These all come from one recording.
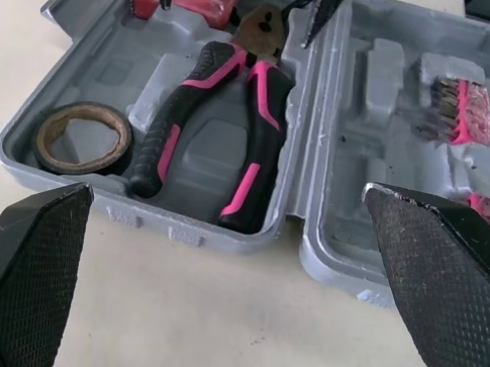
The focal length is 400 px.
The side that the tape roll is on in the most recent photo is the left.
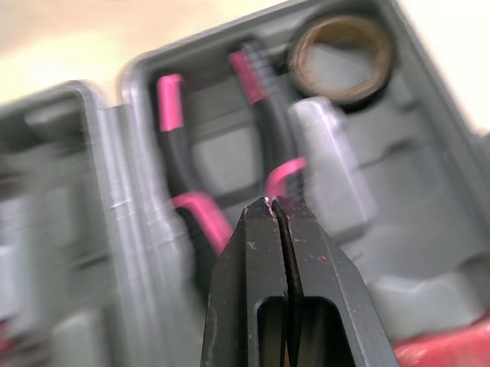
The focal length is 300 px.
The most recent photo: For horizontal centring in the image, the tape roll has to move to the left.
